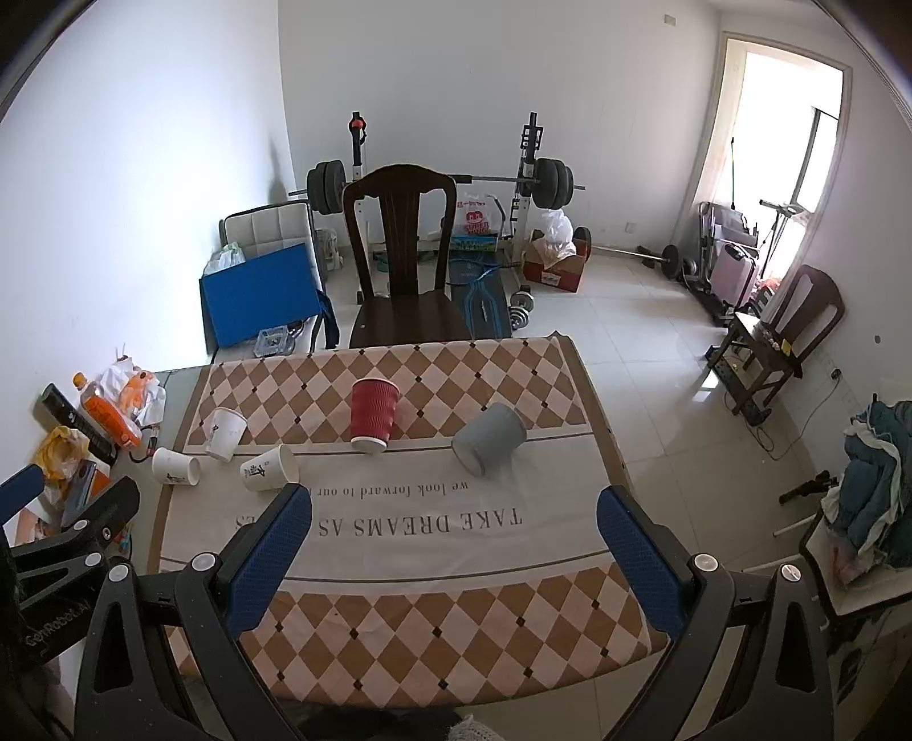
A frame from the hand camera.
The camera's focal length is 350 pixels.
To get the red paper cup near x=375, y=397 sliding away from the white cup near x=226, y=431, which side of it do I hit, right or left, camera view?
left
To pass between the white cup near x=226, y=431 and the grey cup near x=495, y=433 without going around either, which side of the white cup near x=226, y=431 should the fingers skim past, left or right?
right
